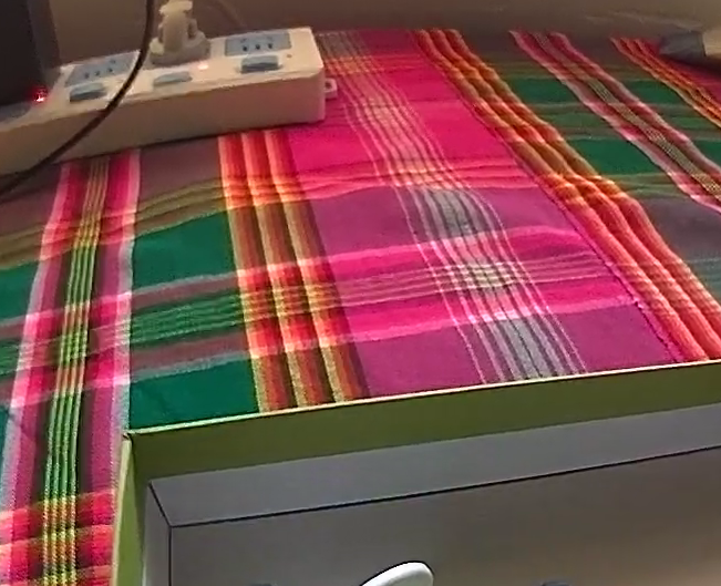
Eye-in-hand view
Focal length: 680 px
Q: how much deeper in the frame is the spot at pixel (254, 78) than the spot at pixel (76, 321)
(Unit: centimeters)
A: 9.0
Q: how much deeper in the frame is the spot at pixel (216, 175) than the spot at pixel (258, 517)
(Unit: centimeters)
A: 12.7
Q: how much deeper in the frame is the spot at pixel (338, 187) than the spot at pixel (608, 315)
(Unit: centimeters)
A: 5.4
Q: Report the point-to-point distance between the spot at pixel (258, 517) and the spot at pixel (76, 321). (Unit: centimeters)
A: 10.2
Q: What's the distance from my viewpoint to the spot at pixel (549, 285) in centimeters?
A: 22.2
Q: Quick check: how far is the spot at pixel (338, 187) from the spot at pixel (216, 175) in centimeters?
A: 5.3
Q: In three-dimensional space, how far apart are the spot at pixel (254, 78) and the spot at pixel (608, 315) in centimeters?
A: 18.9
